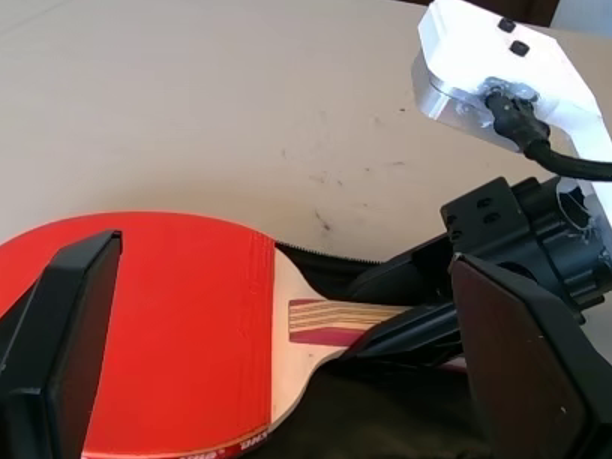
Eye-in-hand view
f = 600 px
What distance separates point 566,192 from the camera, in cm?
That's 24.9 centimeters.
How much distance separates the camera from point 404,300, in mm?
299 millimeters.
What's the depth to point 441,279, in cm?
About 28.7 centimeters.
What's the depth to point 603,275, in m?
Maybe 0.241 meters.
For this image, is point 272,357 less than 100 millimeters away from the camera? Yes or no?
no
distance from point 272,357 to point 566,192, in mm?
138 millimeters
